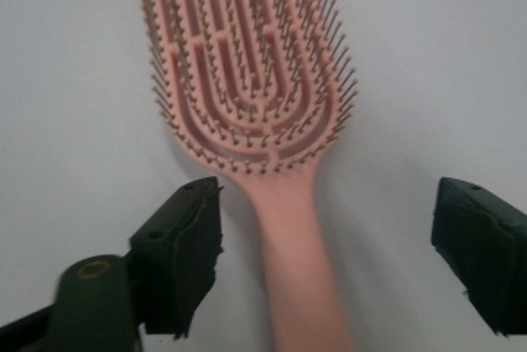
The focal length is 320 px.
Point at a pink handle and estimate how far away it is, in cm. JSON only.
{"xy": [312, 330], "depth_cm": 8.8}
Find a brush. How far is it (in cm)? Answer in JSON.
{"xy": [255, 84], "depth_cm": 12.3}
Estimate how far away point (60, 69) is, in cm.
12.9
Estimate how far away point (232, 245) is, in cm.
12.8
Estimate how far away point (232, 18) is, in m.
0.126
